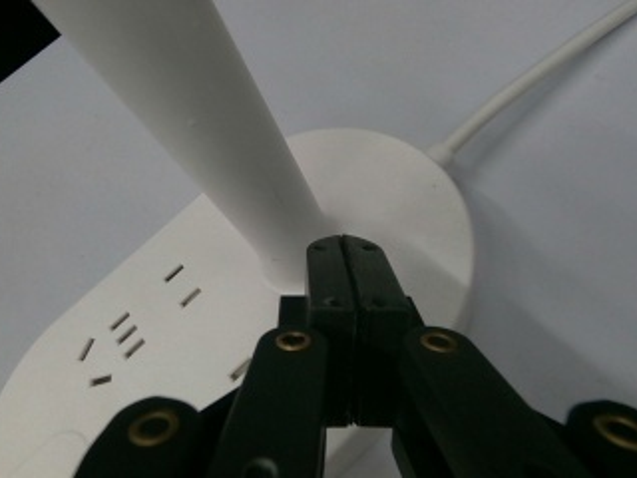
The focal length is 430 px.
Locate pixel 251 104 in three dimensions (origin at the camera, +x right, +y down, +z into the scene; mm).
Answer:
(-13, -25, 81)

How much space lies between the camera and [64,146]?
10.08 inches

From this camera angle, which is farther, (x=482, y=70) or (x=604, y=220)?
(x=482, y=70)

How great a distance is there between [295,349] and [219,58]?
0.05 meters

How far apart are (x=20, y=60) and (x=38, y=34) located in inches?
1.02

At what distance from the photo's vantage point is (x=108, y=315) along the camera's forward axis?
14.7 centimetres

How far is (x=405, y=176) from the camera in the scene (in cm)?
13.9

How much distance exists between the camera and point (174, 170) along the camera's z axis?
0.22 metres

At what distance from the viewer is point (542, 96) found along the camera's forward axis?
175 millimetres

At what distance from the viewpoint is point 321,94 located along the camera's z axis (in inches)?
8.38

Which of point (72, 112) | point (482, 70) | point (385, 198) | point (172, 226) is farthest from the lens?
point (72, 112)

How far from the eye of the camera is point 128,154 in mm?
233

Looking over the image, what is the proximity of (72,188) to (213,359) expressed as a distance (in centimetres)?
16.4

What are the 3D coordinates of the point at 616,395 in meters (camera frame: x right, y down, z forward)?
(0.081, 0.043, 0.122)

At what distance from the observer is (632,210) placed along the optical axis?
0.14 m

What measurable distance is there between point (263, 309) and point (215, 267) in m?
0.03

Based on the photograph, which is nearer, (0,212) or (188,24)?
(188,24)

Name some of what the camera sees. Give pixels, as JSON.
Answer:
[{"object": "white cord", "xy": [532, 76]}]
